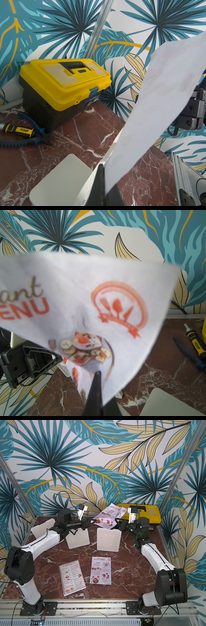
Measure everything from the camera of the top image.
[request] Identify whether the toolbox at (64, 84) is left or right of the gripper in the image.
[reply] Confirmed: left.
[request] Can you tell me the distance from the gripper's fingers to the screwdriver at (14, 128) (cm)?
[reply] Estimated at 35.4 cm.
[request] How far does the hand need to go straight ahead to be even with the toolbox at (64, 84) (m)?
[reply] 0.258 m ahead.
